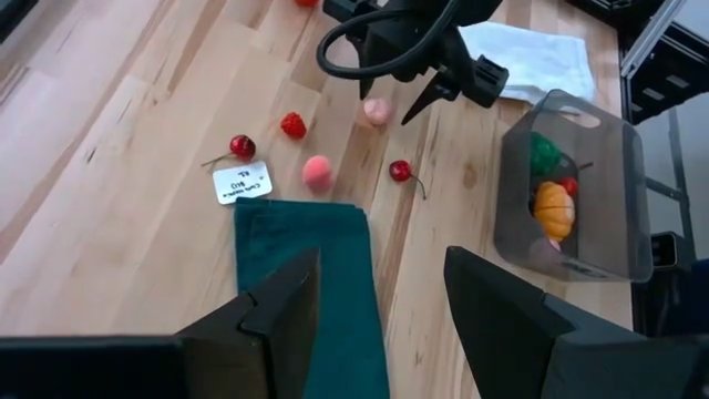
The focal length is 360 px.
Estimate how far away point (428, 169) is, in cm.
41.6
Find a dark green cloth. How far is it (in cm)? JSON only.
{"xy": [281, 226], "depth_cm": 32.7}
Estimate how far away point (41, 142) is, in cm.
29.8
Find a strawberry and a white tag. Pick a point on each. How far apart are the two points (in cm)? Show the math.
Strawberry: at (294, 128), depth ≈ 36.1 cm
White tag: at (245, 181), depth ≈ 34.1 cm
Offset in the image plane ≈ 6.9 cm
Depth offset = 36.1 - 34.1 = 2.0 cm
Distance = √(offset in the image plane² + depth offset²) = √(6.9² + 2.0²) = 7.2 cm
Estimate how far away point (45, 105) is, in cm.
30.8
